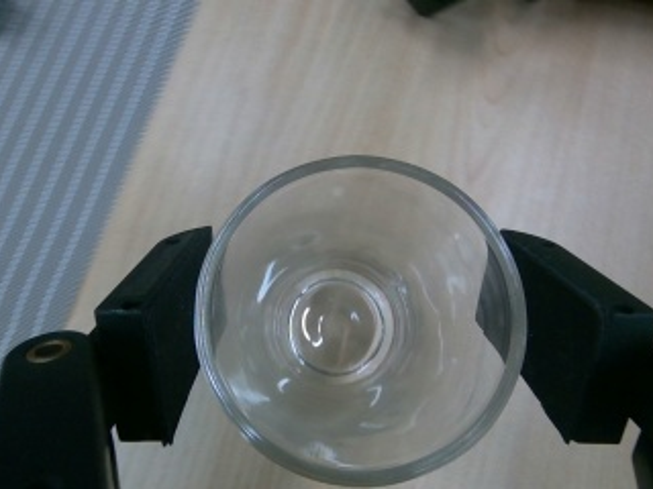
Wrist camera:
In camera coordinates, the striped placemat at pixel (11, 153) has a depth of 23.5 centimeters.
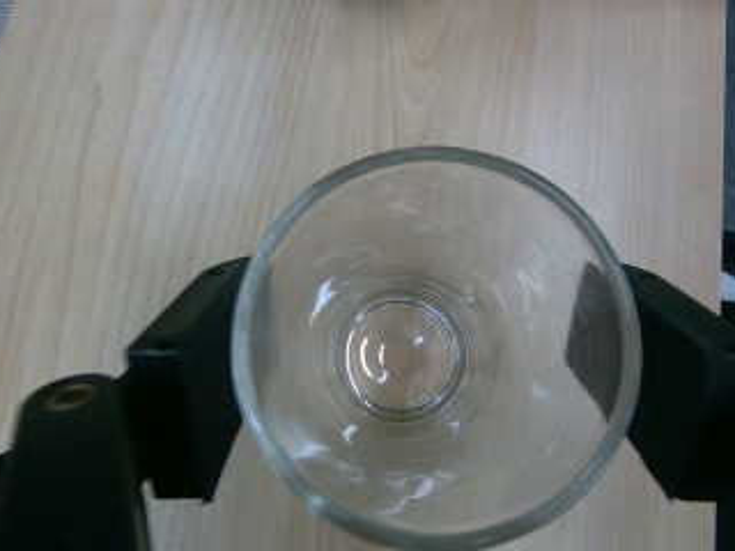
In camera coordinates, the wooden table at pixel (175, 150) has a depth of 20.0 centimeters.
